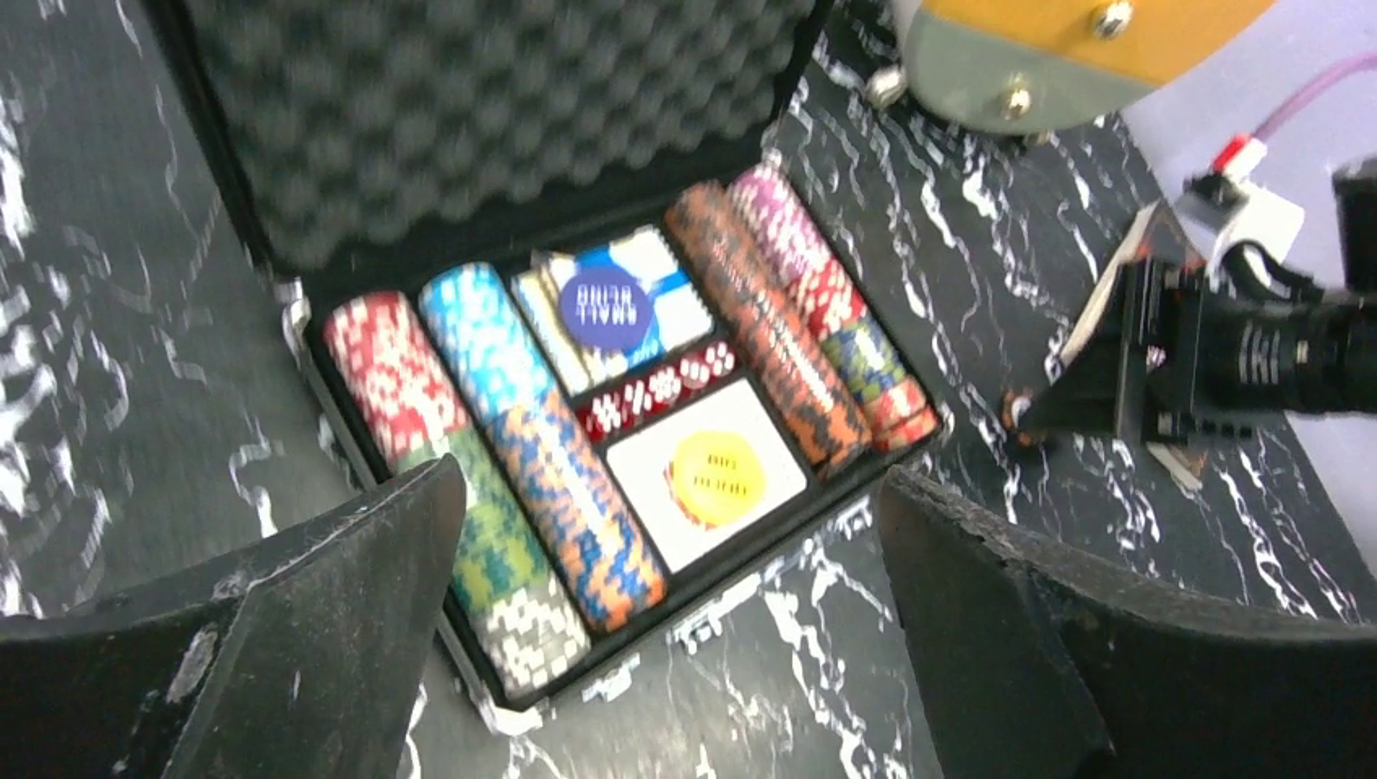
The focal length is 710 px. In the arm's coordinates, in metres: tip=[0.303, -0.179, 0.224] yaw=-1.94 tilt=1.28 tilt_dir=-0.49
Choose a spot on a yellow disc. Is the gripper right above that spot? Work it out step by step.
Yellow disc: at (715, 469)
Where the gripper would land: (525, 573)
Offset right in the picture ~ 0.090 m
Offset up in the picture ~ 0.055 m
Picture right, in the arm's axes = (cos(yaw), sin(yaw)) = (cos(-1.94), sin(-1.94)) = (-0.361, -0.933)
Picture up, in the arm's axes = (-sin(yaw), cos(yaw)) = (0.933, -0.361)
Move = offset right * picture right + offset up * picture up = 0.090 * (-0.361, -0.933) + 0.055 * (0.933, -0.361) = (0.019, -0.104) m
Goal = tip + move = (0.303, -0.179) + (0.019, -0.104) = (0.322, -0.283) m
Length of the move = sqrt(0.019**2 + (-0.104)**2) = 0.106 m
Lined up (within 0.02 m)? 0.106 >= 0.02, so no
